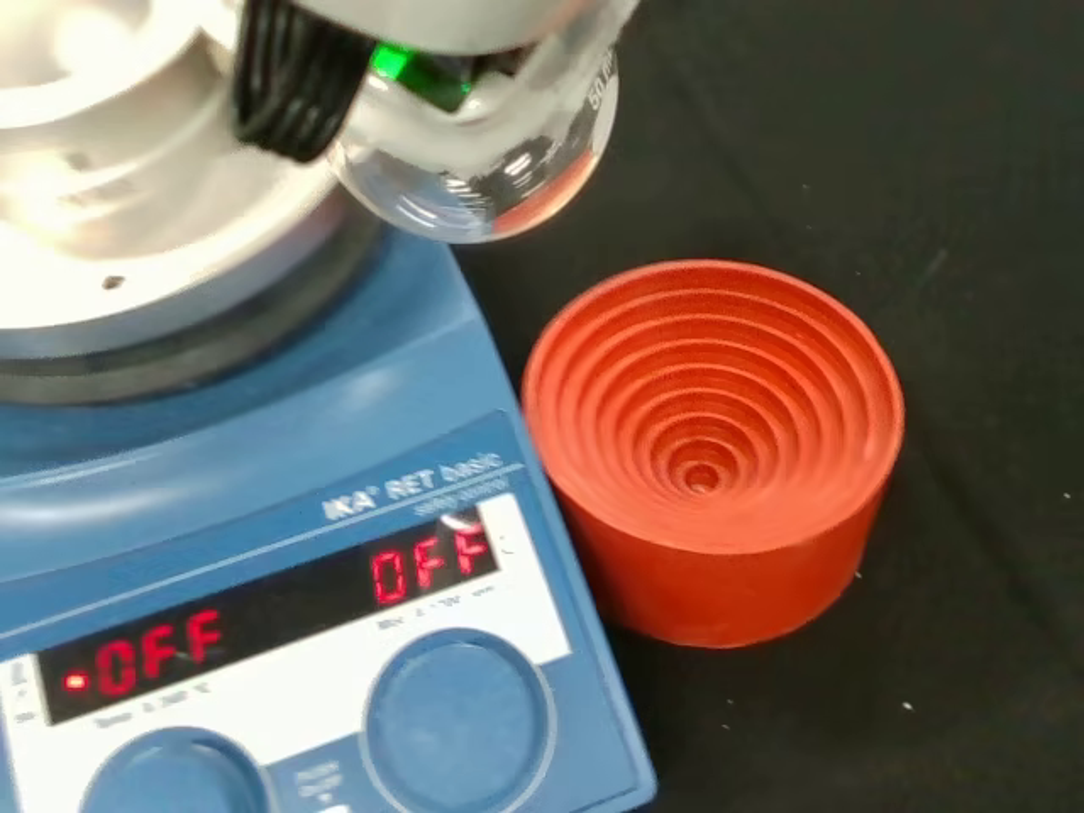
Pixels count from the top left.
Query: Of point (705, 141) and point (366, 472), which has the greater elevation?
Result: Point (366, 472) is higher.
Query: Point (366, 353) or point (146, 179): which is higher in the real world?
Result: Point (146, 179) is higher.
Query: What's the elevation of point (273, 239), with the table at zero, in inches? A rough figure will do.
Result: It's 4 in up.
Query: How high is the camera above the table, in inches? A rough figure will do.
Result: The camera is at 10 in.
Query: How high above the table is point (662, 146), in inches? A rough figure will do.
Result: It's 0 in up.
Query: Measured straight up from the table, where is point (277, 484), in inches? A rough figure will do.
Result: Its height is 2 in.
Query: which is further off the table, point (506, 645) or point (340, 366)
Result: Point (340, 366) is higher.
